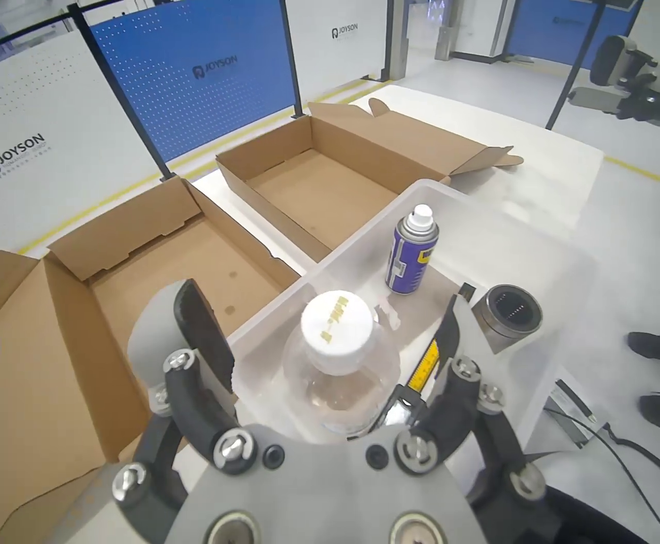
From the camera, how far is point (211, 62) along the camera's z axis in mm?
1790

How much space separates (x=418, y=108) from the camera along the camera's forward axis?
0.630m

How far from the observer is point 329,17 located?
210.7 cm

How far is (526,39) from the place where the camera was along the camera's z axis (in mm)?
2859

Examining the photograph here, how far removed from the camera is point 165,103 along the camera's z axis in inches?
69.37

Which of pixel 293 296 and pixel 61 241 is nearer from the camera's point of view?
pixel 293 296

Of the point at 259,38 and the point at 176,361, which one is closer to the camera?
the point at 176,361

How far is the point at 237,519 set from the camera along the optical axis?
48 millimetres

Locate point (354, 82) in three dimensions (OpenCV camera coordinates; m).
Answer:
(0.359, -2.419, 2.884)

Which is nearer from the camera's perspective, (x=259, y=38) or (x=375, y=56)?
(x=259, y=38)

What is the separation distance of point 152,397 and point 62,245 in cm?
38.7

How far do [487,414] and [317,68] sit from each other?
3.148m

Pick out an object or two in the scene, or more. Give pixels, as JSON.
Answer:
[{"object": "metal cylinder", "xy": [507, 313]}, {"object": "white cap", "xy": [337, 322]}]

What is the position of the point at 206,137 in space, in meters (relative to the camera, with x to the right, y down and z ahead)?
(-1.043, -1.279, 2.118)

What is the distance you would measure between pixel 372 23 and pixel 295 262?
11.272 feet

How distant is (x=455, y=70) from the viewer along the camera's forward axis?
116.78 inches

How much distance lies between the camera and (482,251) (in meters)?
0.294

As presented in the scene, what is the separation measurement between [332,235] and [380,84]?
3.388m
